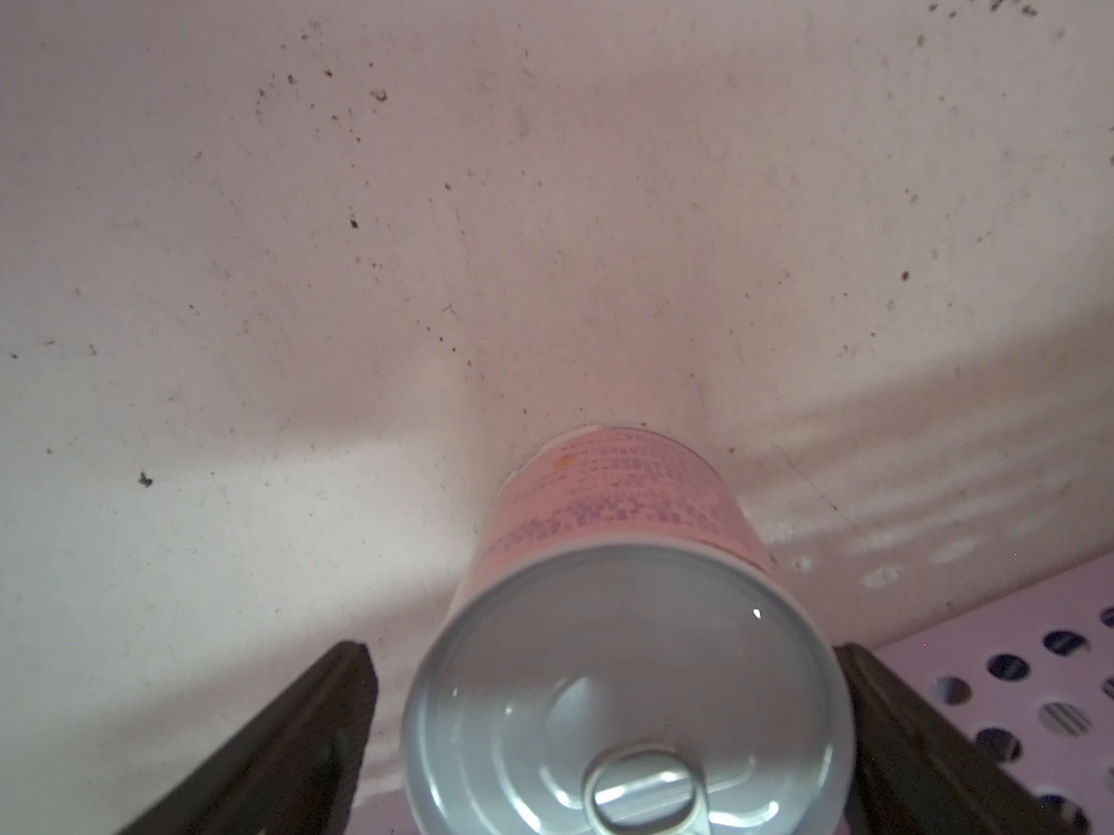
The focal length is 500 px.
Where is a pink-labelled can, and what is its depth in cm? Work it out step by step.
Pixel: (629, 703)
Edge pixels: (438, 636), (820, 636)
Apparent size = 820 − 438 = 382 px
Real size ≈ 6.1 cm
Depth = focal length × real size ÷ apparent size = 500 × 6.1 ÷ 382 = 8.0 cm
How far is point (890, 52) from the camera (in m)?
0.12
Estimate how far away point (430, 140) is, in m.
0.12
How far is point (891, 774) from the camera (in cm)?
7.6
